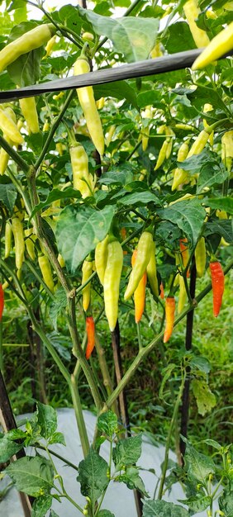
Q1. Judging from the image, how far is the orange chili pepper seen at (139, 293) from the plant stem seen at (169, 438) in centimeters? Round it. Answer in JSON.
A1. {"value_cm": 33}

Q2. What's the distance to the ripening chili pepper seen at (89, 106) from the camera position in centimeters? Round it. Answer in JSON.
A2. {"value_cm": 67}

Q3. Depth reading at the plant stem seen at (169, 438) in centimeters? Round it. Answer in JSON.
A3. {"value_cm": 102}

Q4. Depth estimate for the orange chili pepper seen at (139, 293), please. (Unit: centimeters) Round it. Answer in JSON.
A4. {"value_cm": 77}

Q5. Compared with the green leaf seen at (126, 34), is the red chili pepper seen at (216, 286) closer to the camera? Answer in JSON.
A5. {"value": false}

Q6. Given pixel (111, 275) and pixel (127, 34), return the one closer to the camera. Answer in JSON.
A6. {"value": "pixel (127, 34)"}

